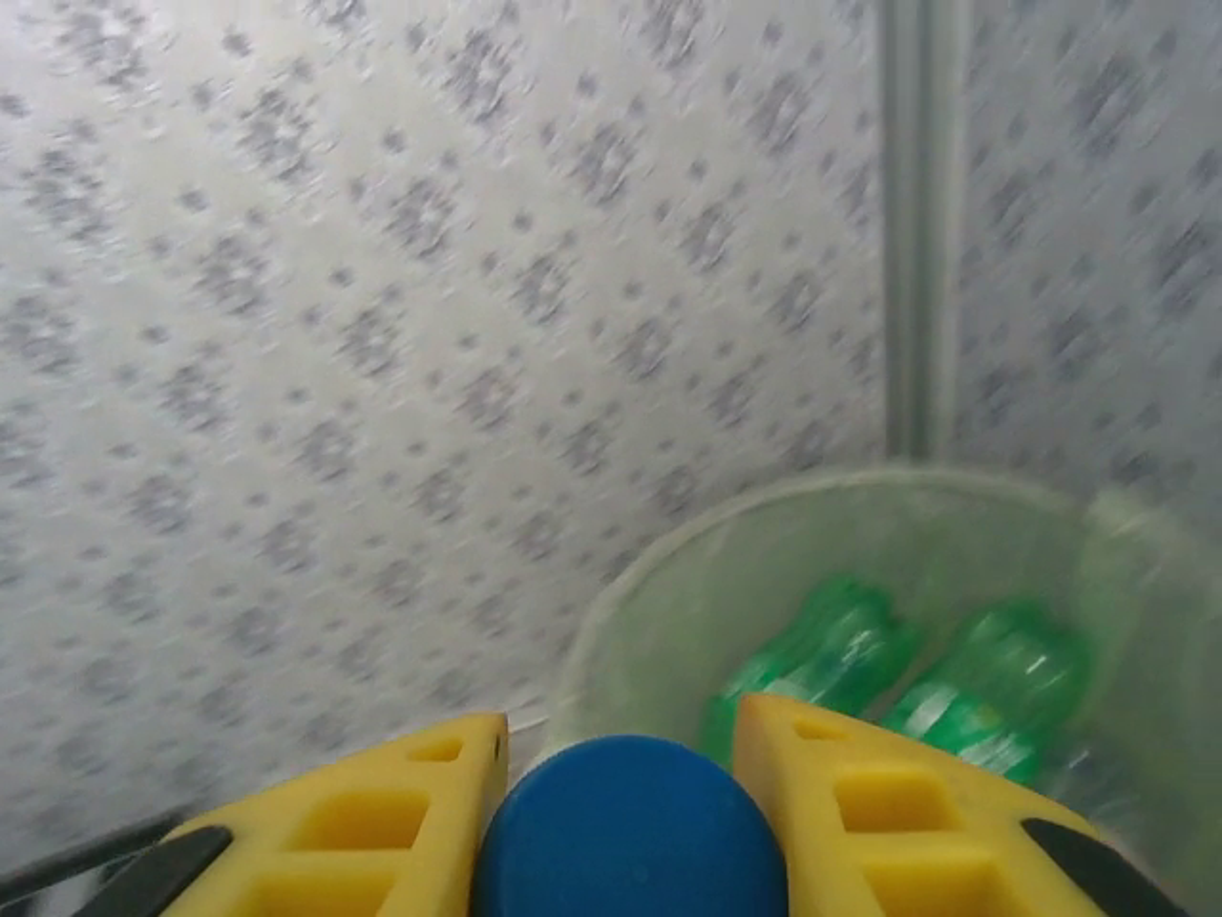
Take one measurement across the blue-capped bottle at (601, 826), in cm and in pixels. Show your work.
True size ~ 2.6 cm
Opposite edges: (491, 826), (768, 826)
Size in the image = 768 - 491 = 277 px
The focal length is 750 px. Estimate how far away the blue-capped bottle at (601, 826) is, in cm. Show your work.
Distance = focal length * true size / size in the image = 750 * 2.6 / 277 = 7.0 cm
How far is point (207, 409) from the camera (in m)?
0.477
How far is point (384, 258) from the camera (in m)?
0.455
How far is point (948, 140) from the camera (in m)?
0.461
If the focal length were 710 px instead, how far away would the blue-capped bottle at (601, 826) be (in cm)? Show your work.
Distance = focal length * true size / size in the image = 710 * 2.6 / 277 = 6.7 cm
